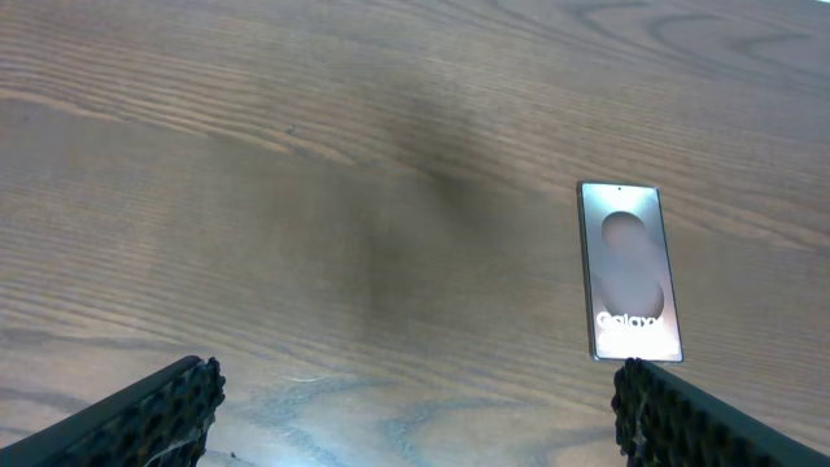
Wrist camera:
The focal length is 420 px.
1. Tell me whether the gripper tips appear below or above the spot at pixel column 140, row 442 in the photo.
above
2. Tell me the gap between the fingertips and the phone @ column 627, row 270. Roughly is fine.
about 34 cm
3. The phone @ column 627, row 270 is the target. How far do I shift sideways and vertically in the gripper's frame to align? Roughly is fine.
right by 19 cm, then down by 12 cm
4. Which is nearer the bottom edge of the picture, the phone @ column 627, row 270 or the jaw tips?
the jaw tips
